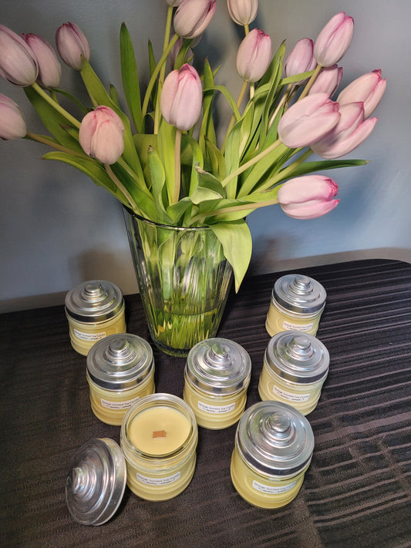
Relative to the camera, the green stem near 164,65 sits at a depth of 22 inches.
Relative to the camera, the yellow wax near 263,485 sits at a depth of 20 inches.
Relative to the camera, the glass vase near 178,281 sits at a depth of 23 inches.
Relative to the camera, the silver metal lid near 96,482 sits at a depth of 20 inches.
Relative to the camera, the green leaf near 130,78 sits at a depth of 22 inches.
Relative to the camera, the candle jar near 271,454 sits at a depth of 20 inches.
